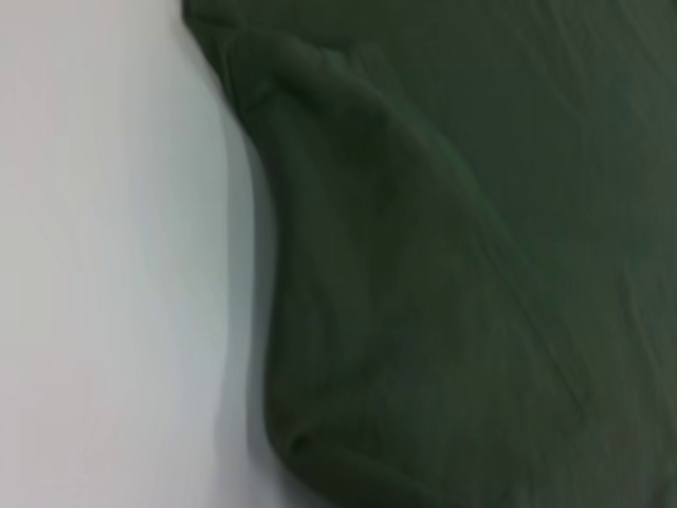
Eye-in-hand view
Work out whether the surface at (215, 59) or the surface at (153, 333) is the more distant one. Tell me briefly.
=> Looks like the surface at (215, 59).
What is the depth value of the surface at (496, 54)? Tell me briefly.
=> About 35.1 cm from the camera.
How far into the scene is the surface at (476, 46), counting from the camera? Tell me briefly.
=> Maybe 34.2 cm.
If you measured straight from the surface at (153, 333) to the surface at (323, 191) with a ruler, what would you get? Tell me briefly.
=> That's roughly 8.3 cm.
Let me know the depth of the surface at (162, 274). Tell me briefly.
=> 19.4 cm from the camera.
